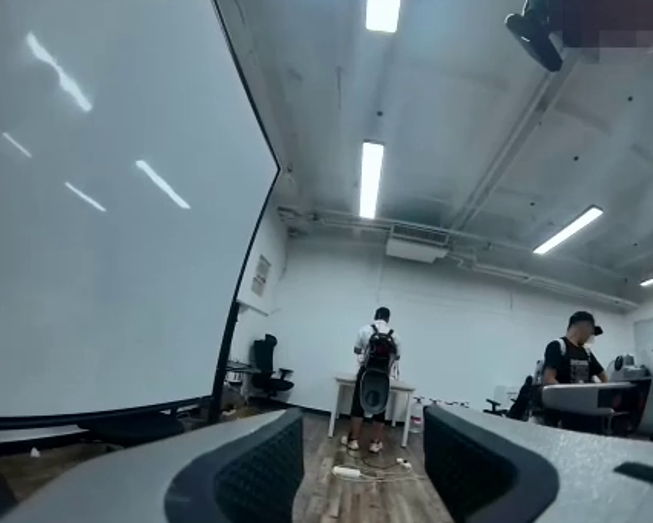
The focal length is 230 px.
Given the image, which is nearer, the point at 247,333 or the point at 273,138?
the point at 273,138

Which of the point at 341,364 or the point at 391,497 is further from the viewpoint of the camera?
the point at 341,364

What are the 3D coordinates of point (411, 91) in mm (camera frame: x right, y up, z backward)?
(821, 1846, -2124)

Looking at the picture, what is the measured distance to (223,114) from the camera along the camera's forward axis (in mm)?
617

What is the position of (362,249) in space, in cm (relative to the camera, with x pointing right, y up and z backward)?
(72.4, 25.8, -468.6)

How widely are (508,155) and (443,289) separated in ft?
8.832

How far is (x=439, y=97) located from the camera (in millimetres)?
2092

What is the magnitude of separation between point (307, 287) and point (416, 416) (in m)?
3.110

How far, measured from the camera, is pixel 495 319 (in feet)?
12.400

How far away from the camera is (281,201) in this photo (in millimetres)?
3901

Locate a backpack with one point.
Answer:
(374, 361)

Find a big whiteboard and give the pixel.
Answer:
(55,183)

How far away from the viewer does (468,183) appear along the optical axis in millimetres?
3029

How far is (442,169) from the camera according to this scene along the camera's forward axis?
296.5cm

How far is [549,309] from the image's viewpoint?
12.032 feet

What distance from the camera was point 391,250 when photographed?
4164mm

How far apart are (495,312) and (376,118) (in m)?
4.127

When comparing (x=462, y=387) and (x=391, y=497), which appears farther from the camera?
(x=462, y=387)

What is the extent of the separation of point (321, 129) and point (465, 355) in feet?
14.449
